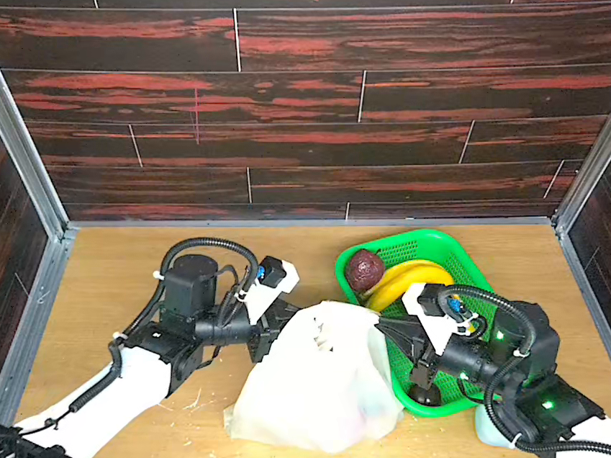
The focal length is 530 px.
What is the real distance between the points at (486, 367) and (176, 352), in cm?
37.2
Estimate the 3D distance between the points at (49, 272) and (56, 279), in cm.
6.0
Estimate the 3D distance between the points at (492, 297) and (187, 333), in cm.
36.5
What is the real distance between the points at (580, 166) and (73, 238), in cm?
113.5
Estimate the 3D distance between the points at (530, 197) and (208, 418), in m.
0.866
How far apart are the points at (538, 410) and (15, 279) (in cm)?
99.3
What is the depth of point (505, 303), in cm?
49.0
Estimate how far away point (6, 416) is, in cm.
95.6
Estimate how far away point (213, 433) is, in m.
0.909
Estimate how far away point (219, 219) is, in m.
1.258
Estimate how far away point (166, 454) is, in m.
0.897
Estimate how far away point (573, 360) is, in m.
1.000
